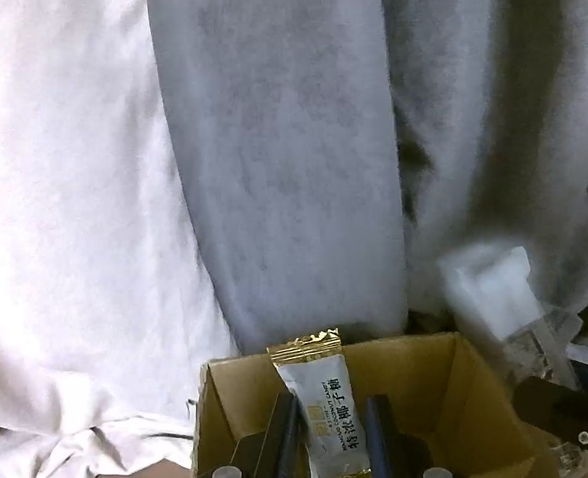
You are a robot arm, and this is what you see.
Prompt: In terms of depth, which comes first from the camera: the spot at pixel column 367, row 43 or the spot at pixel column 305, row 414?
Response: the spot at pixel column 305, row 414

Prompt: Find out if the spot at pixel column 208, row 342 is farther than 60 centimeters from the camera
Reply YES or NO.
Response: NO

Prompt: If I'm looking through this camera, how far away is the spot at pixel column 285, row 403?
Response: 11.4 centimeters

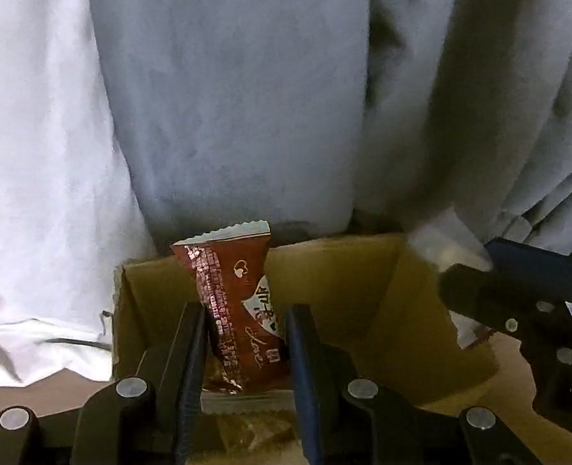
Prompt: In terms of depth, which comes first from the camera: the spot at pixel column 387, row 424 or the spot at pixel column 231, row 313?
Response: the spot at pixel column 387, row 424

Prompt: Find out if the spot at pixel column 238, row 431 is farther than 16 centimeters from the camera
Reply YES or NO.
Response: YES

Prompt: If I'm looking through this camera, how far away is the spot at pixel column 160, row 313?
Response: 29.7 centimeters

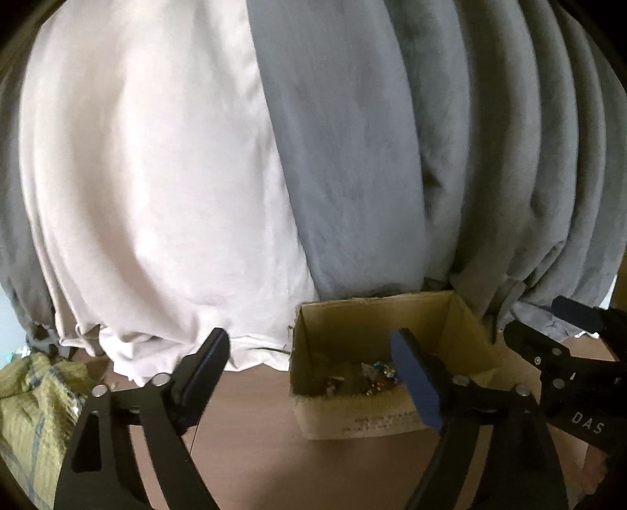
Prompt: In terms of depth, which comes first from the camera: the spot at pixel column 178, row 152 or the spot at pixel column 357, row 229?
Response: the spot at pixel column 178, row 152

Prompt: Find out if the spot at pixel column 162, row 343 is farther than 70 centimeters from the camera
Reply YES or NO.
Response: NO

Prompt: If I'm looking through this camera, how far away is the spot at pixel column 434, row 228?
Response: 26.2 centimeters

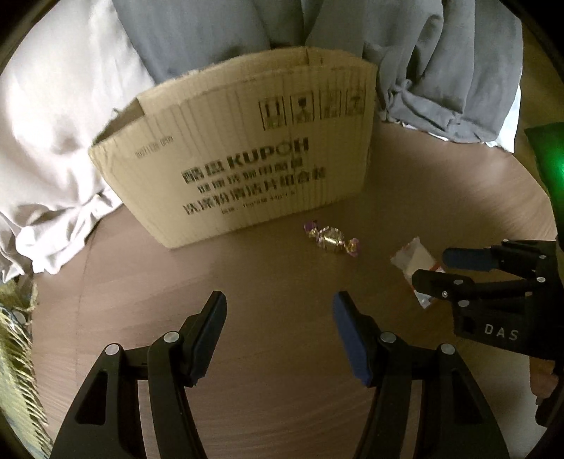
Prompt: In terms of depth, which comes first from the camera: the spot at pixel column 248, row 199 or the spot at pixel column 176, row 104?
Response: the spot at pixel column 176, row 104

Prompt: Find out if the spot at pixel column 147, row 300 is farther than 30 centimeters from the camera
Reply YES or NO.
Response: NO

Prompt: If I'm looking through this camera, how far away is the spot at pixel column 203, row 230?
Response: 21.4 centimeters

